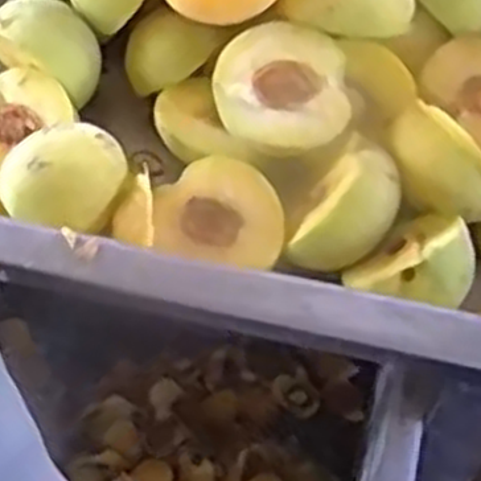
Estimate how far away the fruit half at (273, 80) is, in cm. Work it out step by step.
Edges: (211, 88), (346, 88)
Physical size ≈ 5.8 cm
Size in pixels = 346 - 211 = 135 px
Focal length ≈ 1010 px
Depth = focal length × physical size / size in pixels = 1010 × 5.8 / 135 = 43.4 cm
